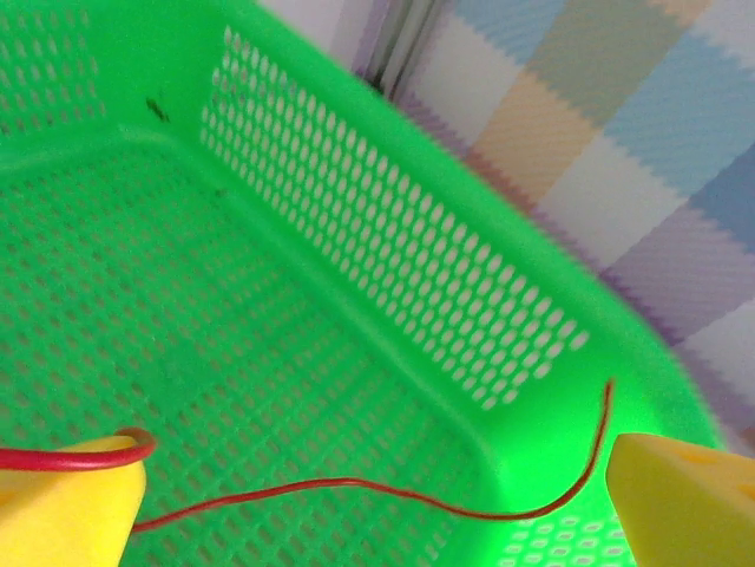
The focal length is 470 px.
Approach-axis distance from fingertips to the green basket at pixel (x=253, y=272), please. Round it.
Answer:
Looks like 17 cm.
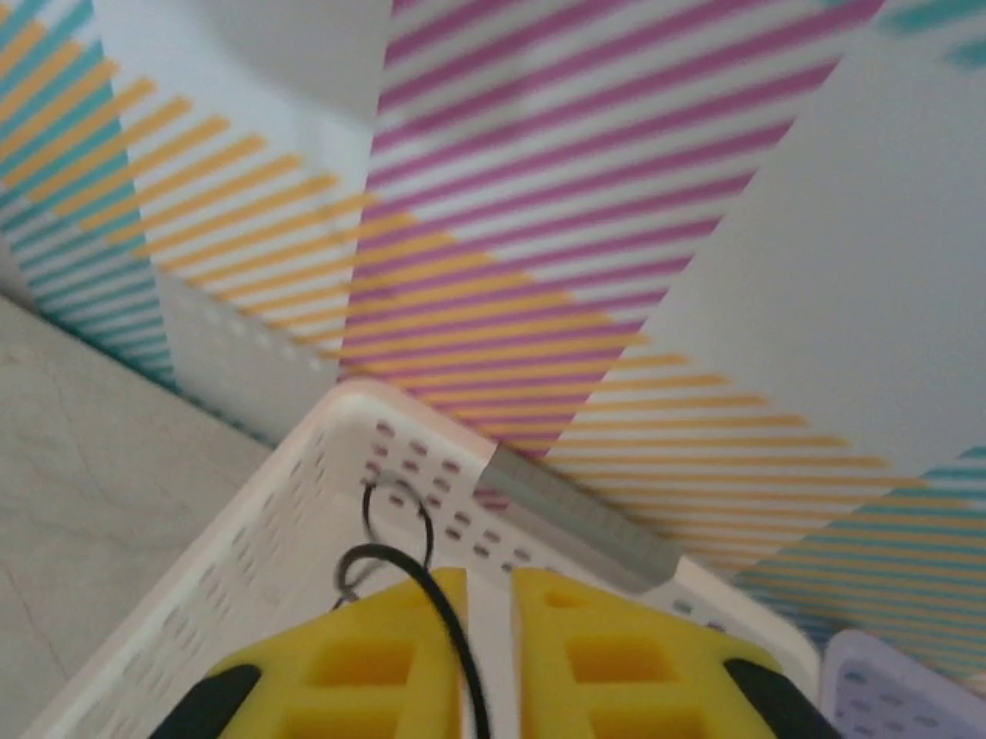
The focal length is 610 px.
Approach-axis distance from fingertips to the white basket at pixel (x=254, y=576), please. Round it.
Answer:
Looks like 11 cm.
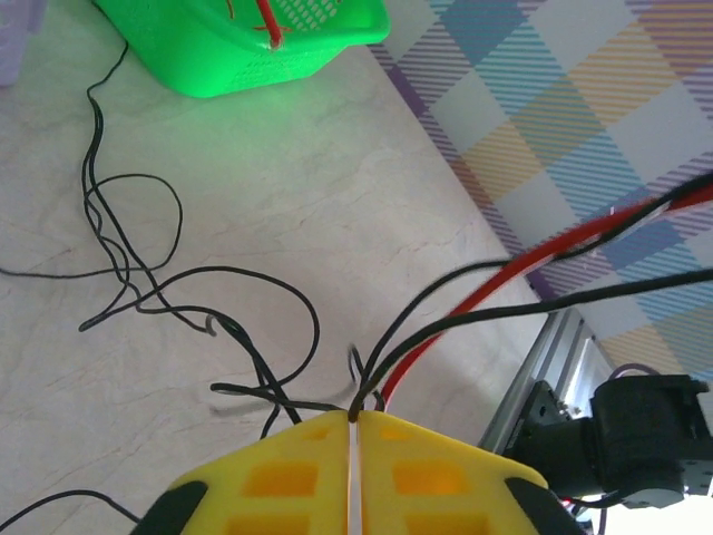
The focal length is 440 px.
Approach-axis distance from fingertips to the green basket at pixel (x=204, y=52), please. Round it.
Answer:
Looks like 25 cm.
